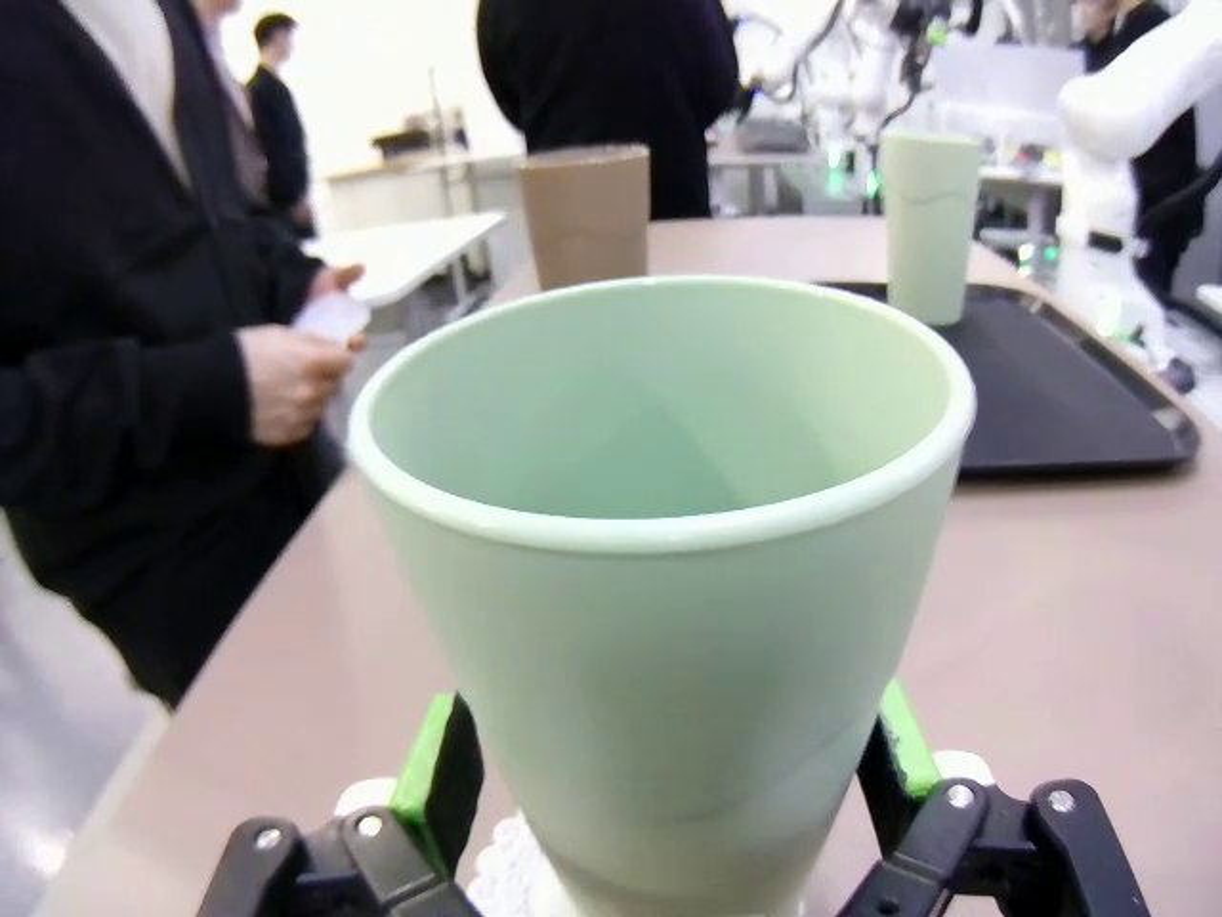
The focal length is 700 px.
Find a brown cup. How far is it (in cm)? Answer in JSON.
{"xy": [587, 191], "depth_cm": 39.5}
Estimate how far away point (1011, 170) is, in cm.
191.7
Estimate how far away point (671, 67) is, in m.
0.994
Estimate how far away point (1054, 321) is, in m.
0.521
